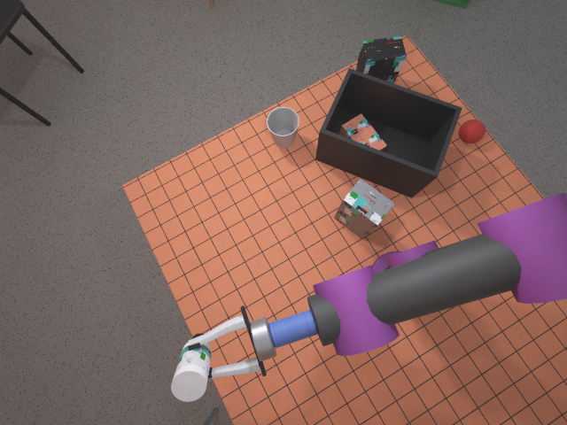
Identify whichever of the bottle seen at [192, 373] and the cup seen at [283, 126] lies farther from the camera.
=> I'd go with the cup.
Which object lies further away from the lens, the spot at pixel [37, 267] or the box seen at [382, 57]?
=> It's the spot at pixel [37, 267].
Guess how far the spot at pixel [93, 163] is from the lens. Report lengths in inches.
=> Roughly 69.0 inches.
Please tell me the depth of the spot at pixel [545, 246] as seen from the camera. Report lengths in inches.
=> Close to 15.0 inches.
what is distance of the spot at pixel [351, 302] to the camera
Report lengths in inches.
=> Somewhere near 19.0 inches.
